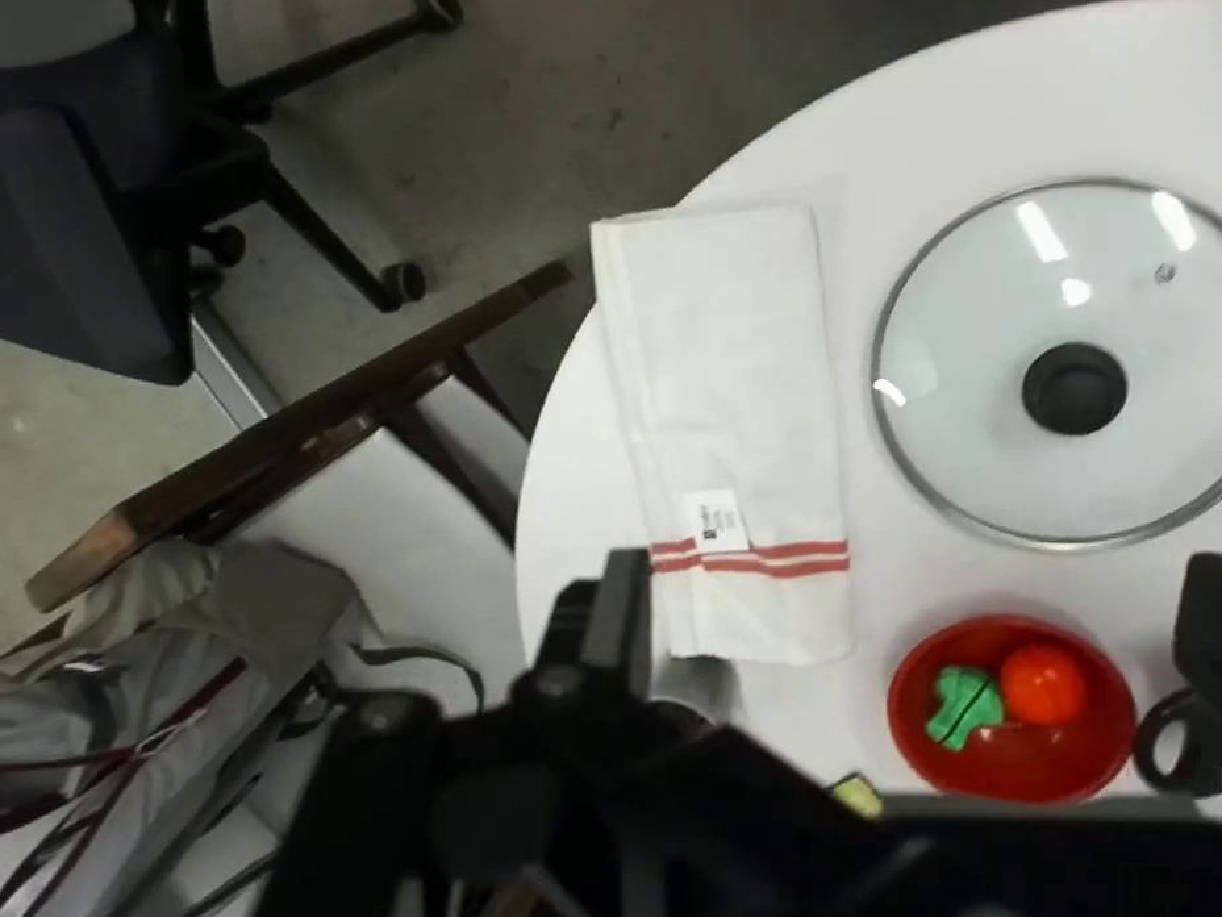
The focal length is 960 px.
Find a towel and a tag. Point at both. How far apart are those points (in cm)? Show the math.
Towel: pixel (708, 278), depth ≈ 63.2 cm
Tag: pixel (708, 504), depth ≈ 70.8 cm
Difference across the image ≈ 15.1 cm
Depth difference = 70.8 - 63.2 = 7.6 cm
Distance = sqrt(difference across the image^2 + depth difference^2) = sqrt(15.1^2 + 7.6^2) = 16.9 cm
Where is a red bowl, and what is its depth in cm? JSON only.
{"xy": [1024, 765], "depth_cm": 70.8}
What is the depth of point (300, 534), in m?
1.067
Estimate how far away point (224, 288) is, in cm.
166.5
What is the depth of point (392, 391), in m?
1.044
